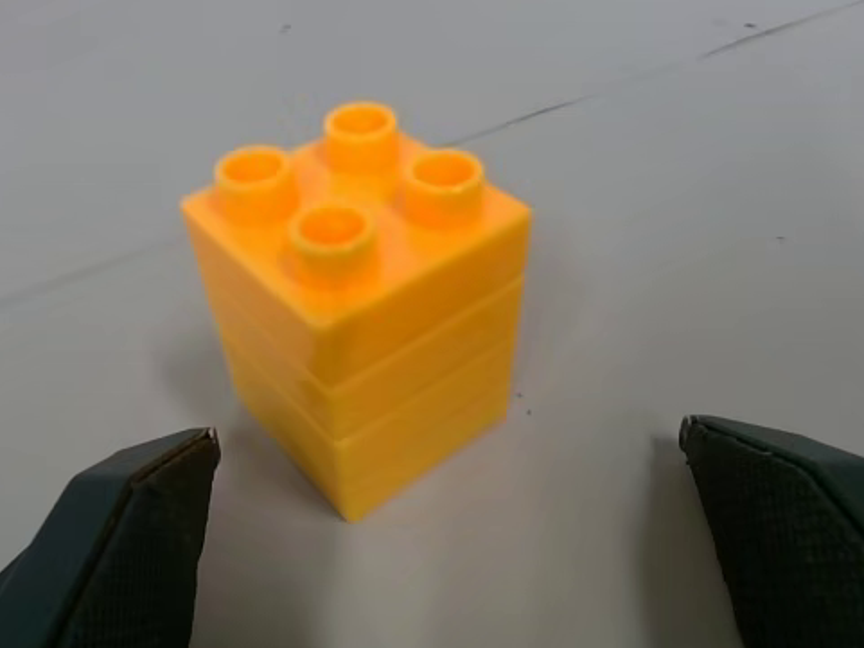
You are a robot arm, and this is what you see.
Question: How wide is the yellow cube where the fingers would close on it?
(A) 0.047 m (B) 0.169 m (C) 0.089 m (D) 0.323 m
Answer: A

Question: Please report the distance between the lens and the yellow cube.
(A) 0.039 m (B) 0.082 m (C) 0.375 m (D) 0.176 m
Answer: B

